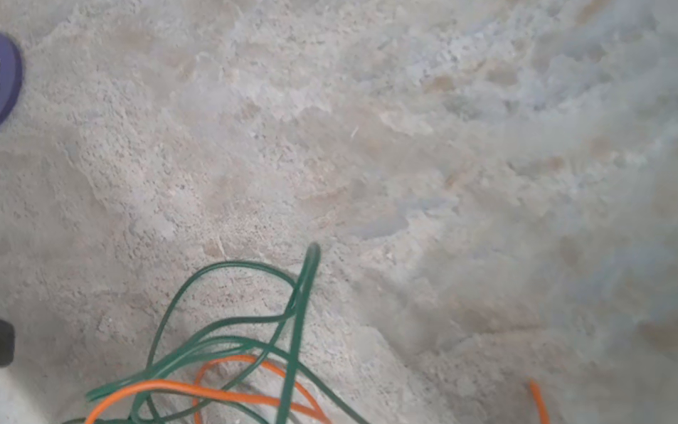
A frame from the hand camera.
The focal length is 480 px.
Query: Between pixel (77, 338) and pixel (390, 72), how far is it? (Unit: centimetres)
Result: roughly 15.7cm
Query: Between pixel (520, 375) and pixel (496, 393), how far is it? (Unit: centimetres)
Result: roughly 0.8cm
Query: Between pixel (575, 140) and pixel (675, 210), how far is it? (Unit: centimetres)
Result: roughly 3.0cm
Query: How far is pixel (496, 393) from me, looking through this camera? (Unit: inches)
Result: 5.9in, roughly.
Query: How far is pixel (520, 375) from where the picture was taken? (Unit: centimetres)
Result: Roughly 15.0cm from the viewpoint.
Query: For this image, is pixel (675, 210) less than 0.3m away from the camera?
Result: yes
